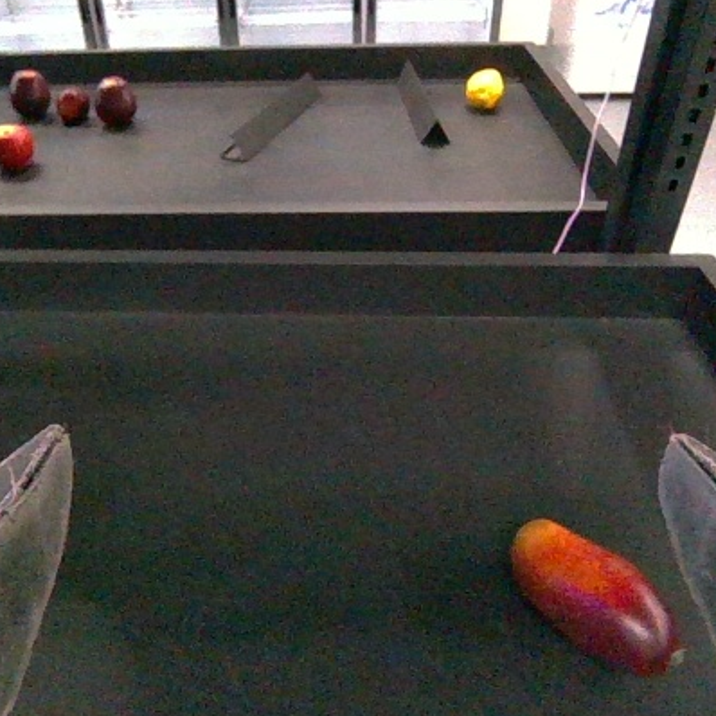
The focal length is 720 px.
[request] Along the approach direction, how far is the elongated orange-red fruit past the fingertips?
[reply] Around 23.7 cm
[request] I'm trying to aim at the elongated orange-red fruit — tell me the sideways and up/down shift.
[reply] Right 17.8 cm, down 33.5 cm
